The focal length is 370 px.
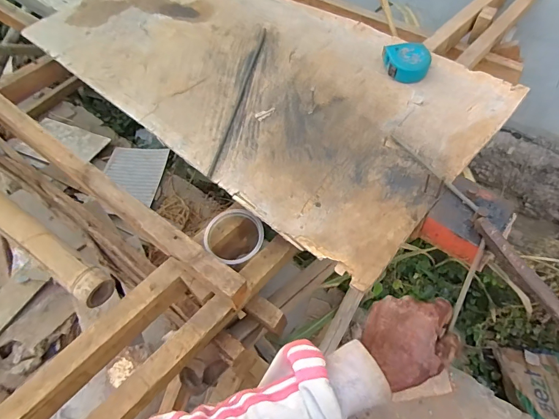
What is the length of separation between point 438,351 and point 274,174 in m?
0.341

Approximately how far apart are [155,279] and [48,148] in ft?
1.053

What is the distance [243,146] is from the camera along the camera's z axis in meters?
0.640

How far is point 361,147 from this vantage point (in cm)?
61.4

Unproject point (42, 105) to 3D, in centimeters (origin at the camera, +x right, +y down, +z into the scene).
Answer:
(-147.7, -65.3, 232.6)

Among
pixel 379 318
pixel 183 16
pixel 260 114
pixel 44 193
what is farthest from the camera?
pixel 44 193

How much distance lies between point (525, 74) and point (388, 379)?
1.256m

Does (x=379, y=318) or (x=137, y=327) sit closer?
(x=379, y=318)

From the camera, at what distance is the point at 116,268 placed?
1348 millimetres

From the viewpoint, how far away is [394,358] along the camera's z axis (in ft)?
1.247

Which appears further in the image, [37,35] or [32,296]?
[32,296]

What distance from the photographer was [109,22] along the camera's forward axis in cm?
90.7

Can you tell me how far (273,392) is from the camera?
382 millimetres

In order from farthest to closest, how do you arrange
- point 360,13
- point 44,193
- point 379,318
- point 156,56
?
point 44,193 → point 360,13 → point 156,56 → point 379,318

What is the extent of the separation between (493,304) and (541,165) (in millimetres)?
704

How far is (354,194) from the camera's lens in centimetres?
56.9

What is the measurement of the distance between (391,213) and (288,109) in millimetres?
279

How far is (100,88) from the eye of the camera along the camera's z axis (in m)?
0.753

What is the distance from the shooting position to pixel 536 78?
1.188 m

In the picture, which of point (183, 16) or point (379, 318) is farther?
point (183, 16)

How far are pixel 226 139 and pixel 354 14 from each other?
75.6cm

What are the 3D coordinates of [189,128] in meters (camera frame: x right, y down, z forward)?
(-0.163, -0.148, 0.672)

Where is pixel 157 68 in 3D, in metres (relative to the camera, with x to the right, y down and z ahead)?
(-0.257, -0.300, 0.779)
